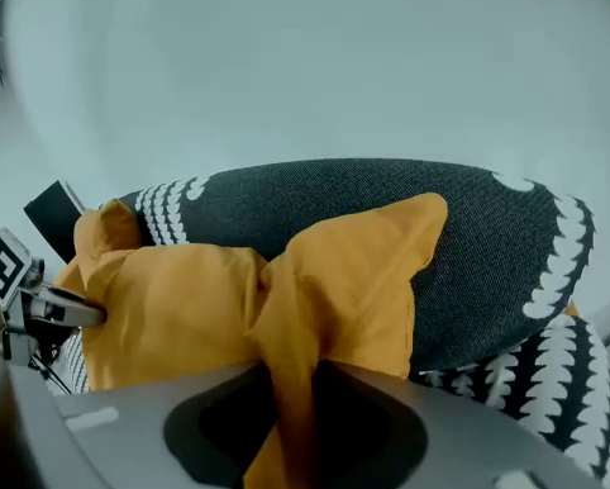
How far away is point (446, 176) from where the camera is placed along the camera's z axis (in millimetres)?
156

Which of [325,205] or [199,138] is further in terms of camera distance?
[199,138]

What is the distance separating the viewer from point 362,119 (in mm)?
185

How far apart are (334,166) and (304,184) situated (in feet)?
0.125

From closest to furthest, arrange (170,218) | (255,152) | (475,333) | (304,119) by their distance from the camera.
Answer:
1. (475,333)
2. (304,119)
3. (255,152)
4. (170,218)

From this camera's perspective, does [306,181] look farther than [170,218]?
No

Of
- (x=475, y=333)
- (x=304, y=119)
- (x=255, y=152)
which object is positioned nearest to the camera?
(x=475, y=333)

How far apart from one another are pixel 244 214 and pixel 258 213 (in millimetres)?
23

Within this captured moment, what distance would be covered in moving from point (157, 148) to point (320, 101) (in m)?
0.342

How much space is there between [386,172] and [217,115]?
0.238 metres

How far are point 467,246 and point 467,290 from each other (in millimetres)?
43

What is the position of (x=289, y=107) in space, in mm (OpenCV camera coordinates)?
(-18, -160, 203)

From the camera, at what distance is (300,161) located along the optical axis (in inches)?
8.91

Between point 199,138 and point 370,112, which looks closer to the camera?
point 370,112

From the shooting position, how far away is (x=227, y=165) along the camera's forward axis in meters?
0.290

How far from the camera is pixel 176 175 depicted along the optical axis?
0.349 m

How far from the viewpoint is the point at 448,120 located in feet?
0.488

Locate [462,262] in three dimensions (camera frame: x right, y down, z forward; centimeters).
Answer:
(14.5, 1.3, 14.8)

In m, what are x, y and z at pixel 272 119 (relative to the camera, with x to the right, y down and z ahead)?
(-0.039, -0.155, 0.219)

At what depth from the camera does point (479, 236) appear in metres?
0.139

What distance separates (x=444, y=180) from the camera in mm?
155

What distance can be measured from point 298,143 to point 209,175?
0.158 meters

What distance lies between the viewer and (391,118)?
0.172 m
